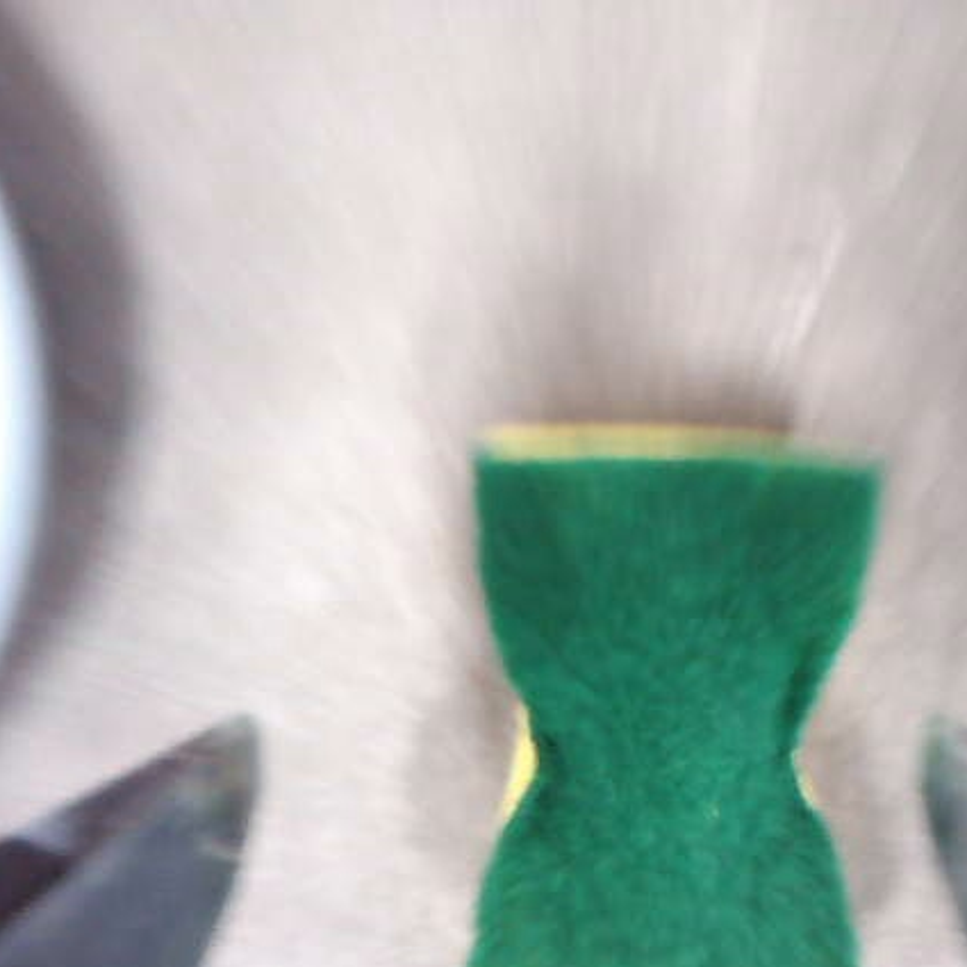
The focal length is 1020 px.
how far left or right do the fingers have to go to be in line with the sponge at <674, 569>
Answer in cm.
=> right: 1.3
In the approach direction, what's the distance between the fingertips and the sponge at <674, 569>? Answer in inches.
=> 1.4
